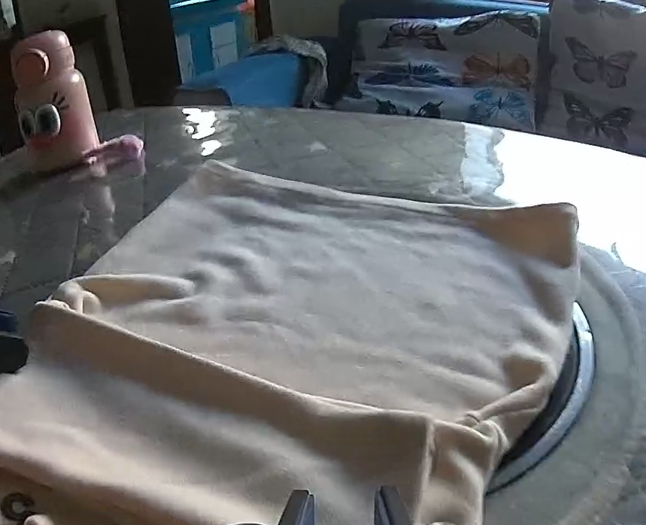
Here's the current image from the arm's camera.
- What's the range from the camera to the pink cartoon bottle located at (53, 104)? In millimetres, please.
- It's about 525 mm away.
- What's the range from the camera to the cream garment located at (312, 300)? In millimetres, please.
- It's about 300 mm away.
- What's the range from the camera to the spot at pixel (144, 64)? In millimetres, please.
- It's about 2619 mm away.
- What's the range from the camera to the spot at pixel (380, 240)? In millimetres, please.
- It's about 351 mm away.
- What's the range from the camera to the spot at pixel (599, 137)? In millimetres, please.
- It's about 1490 mm away.
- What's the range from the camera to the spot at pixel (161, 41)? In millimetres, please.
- It's about 2639 mm away.
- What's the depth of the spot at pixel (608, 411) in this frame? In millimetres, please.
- The spot at pixel (608, 411) sits about 213 mm away.
